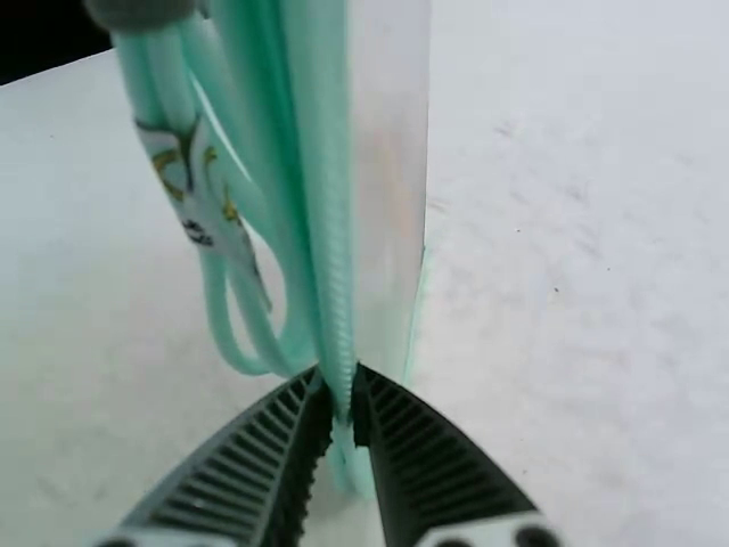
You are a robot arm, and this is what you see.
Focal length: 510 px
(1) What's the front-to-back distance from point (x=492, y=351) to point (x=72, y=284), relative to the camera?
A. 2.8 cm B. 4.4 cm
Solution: B.
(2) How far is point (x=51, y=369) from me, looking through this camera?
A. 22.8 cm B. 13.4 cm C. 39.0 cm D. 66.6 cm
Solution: A.
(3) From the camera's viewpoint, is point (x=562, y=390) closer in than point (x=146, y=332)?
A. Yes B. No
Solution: A.
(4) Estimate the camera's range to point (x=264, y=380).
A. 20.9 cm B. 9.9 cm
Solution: A.
